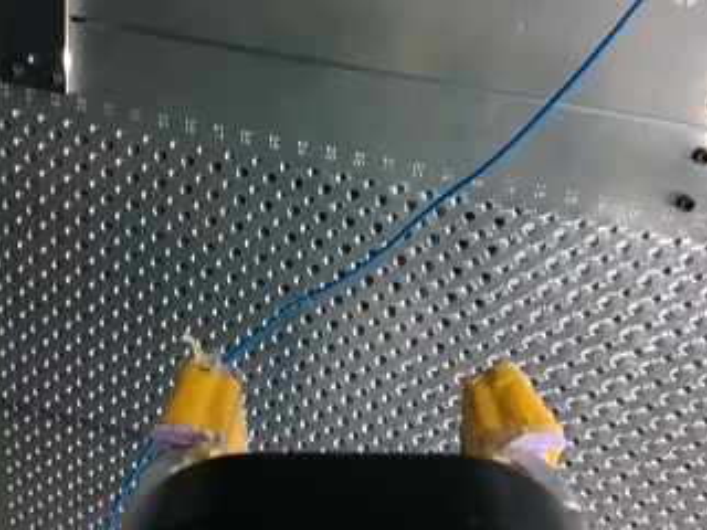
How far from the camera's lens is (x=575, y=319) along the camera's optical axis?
45.8 centimetres

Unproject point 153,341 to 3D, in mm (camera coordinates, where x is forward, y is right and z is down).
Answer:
(523, -158, 60)

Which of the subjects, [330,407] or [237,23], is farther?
[330,407]

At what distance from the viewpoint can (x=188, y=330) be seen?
515 millimetres

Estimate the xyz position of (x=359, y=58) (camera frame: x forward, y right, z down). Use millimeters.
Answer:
(425, 3, -131)

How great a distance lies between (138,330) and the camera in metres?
0.522

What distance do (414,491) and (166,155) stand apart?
43.2 centimetres

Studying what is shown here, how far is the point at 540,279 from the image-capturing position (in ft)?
1.485

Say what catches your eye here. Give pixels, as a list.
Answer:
- thin blue cable (462,186)

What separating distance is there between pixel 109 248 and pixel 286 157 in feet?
0.526

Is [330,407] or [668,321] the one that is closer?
[668,321]

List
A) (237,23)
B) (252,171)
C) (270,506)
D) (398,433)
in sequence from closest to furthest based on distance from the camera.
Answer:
(270,506)
(237,23)
(252,171)
(398,433)

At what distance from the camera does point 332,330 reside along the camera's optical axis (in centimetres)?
49.4

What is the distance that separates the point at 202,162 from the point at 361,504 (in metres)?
0.417

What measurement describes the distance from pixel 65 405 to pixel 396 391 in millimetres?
284

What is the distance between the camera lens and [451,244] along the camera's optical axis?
17.93 inches

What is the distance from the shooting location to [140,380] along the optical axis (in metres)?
0.540

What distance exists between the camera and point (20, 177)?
1.626 ft
